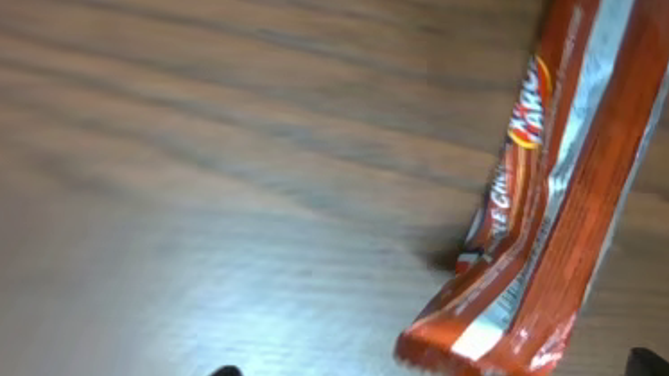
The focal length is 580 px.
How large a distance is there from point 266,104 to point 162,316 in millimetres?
87

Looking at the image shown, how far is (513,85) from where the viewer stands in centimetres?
19.5

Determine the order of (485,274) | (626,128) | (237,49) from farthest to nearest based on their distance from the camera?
1. (237,49)
2. (485,274)
3. (626,128)

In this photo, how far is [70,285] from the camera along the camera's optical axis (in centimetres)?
22.5

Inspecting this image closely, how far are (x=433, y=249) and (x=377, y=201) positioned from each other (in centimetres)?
2.7

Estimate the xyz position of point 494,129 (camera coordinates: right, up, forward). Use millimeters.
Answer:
(56, 20, 199)

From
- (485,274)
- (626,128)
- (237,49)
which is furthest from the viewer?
(237,49)

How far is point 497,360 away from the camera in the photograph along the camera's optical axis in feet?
0.577

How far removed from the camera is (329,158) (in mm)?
207

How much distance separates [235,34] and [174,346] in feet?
0.380

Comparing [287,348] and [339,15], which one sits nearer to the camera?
[339,15]

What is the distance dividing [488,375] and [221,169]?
114 mm

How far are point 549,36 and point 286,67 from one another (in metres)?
0.088

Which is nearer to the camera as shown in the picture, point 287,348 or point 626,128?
point 626,128

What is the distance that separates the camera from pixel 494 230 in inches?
7.66

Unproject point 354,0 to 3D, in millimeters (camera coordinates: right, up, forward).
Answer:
(7, 62, 196)

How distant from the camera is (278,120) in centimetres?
20.6

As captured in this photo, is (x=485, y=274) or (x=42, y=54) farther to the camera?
(x=42, y=54)

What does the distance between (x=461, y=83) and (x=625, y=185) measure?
0.065 m

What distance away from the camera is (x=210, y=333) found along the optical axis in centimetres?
22.3

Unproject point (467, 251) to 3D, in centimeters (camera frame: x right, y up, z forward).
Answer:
(4.8, -2.3, 20.2)

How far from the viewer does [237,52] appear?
0.203m

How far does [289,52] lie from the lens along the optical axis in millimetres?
201
